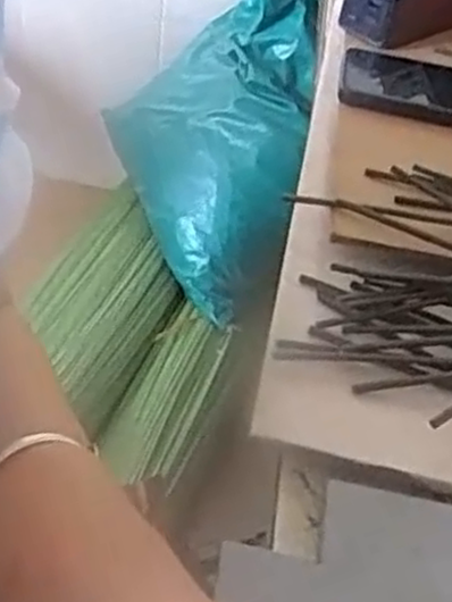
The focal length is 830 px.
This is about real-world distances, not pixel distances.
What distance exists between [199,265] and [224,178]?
0.13 metres

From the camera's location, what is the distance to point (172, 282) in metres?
1.26

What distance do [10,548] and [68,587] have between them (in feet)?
0.12

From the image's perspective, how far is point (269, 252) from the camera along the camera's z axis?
1.16m

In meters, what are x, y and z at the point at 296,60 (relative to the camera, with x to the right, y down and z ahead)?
(0.099, -0.334, 1.138)

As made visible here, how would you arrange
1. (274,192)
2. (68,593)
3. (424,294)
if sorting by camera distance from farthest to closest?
(274,192) → (424,294) → (68,593)

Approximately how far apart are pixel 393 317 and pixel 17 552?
251mm

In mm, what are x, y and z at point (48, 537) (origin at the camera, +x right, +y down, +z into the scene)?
(-60, 79, 284)

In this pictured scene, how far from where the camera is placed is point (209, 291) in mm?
1202

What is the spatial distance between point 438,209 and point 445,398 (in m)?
0.12

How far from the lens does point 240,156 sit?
1173mm

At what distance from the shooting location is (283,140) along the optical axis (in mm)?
1154

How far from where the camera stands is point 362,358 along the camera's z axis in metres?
0.43

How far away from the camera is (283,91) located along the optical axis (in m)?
1.15

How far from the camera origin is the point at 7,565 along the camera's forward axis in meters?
0.29

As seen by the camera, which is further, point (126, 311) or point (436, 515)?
point (126, 311)

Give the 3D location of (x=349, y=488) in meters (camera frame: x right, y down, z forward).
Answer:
(0.055, 0.084, 0.388)

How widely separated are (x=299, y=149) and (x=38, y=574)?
937mm

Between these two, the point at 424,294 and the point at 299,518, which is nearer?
the point at 299,518

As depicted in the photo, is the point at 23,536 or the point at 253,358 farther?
the point at 253,358

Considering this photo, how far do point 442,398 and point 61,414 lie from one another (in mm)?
188

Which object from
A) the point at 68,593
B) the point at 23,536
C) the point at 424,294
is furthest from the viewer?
the point at 424,294

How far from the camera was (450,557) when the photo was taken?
0.37 meters
